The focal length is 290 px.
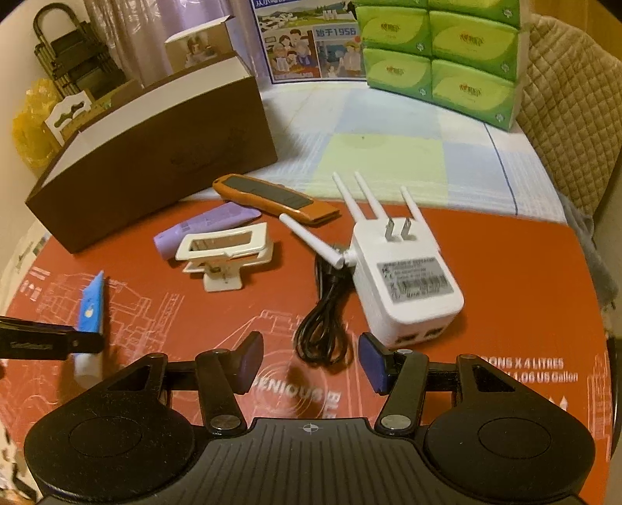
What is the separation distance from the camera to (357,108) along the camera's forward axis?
0.41 metres

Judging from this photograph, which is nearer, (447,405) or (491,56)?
(447,405)

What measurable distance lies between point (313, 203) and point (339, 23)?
0.40m

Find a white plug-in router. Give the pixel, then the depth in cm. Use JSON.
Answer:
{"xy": [408, 283], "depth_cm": 17.1}

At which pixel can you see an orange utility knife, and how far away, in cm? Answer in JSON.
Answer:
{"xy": [271, 200], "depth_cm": 27.7}

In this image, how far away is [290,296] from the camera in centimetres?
23.0

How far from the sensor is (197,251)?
0.787 ft

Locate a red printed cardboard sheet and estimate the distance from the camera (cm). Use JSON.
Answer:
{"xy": [505, 280], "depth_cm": 20.0}

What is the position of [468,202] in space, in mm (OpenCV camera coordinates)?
(156, -65, 254)

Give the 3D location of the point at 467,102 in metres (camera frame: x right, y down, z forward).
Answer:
(0.231, -0.245, 0.332)

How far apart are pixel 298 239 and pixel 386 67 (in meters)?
0.36

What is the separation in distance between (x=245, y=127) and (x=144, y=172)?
13.0cm

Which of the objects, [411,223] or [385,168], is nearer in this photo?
[411,223]

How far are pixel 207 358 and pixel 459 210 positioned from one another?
0.840ft

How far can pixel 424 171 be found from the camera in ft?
0.95

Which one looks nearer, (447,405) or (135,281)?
(447,405)

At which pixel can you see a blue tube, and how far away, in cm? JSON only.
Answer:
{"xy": [91, 306], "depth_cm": 23.7}

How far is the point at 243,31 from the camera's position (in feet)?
1.48

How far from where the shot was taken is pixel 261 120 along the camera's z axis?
293 mm

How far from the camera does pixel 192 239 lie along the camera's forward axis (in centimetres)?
25.2

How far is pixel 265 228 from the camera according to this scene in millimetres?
242

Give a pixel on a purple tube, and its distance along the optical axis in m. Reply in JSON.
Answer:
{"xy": [202, 229], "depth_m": 0.270}
